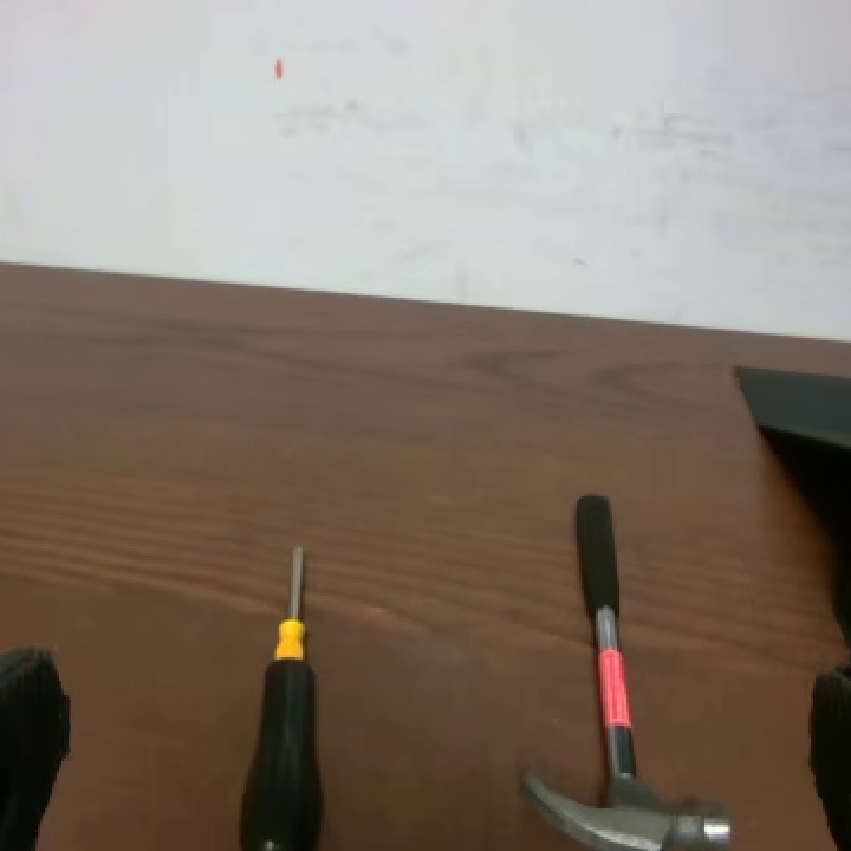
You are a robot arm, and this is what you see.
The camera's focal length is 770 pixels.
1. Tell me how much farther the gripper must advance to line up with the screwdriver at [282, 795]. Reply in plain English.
The gripper's remaining advance to be level with the screwdriver at [282, 795] is 95 mm.
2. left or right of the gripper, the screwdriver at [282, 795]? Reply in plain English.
For alignment with the screwdriver at [282, 795], the direction of travel is left.
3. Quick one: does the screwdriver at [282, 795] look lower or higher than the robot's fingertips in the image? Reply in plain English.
The screwdriver at [282, 795] is lower in the image.
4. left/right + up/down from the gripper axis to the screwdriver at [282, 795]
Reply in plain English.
The sideways and vertical offset from the gripper's axis to the screwdriver at [282, 795] is 50 mm left and 138 mm down.
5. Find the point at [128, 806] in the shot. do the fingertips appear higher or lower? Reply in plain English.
In the shot, the fingertips appear higher than the point at [128, 806].
